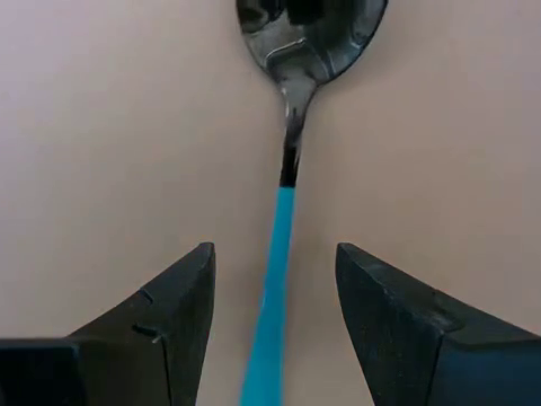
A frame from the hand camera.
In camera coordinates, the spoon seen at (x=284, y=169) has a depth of 12.0 centimeters.
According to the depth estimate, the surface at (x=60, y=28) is 11.6 centimeters from the camera.
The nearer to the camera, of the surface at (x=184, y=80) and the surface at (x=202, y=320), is the surface at (x=202, y=320).
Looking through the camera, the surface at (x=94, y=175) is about 12.2 centimeters away.
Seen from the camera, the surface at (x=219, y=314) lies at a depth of 12.8 centimeters.
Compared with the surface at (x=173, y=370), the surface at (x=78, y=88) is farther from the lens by 5.4 centimeters.
